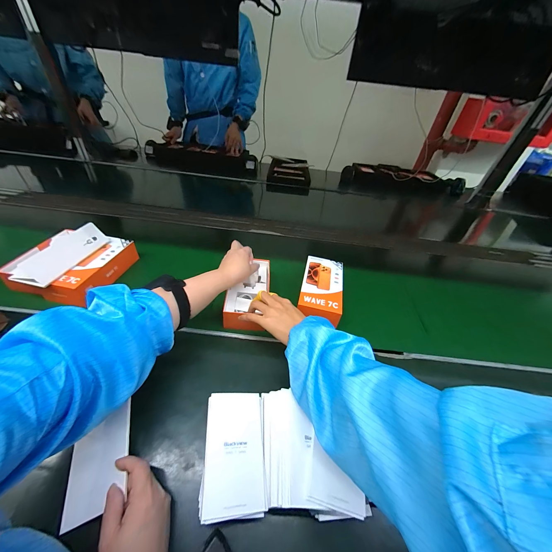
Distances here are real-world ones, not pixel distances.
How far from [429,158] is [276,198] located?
5.734 feet

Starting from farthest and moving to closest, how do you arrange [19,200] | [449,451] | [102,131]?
[102,131], [19,200], [449,451]

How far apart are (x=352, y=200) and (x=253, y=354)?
112.8 centimetres

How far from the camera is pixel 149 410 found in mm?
341

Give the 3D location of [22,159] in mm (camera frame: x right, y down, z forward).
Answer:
(-1305, -601, 1195)

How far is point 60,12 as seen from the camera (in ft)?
2.74

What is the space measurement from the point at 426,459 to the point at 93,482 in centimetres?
37.4

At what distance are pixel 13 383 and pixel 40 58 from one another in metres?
1.55

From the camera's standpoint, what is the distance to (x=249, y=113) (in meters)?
1.37

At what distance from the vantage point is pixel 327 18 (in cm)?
79.7

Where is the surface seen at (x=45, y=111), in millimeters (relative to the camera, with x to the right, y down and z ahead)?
(-1334, -952, 1345)

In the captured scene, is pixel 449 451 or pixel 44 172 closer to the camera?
pixel 449 451

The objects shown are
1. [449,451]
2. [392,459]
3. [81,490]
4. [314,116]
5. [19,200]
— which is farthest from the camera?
[314,116]

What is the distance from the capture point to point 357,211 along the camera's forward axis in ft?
4.38

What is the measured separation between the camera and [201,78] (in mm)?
1223

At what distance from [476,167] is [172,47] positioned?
229.9 centimetres

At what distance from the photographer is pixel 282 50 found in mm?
907

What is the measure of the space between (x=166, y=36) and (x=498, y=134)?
222.0 cm

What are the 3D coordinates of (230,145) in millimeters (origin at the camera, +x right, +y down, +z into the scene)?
(-259, -747, 1326)

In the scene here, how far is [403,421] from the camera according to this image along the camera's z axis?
0.18m

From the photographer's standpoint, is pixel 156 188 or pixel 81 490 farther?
pixel 156 188

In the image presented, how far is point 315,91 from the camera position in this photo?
103.3cm

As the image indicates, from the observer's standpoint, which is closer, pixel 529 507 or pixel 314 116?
pixel 529 507
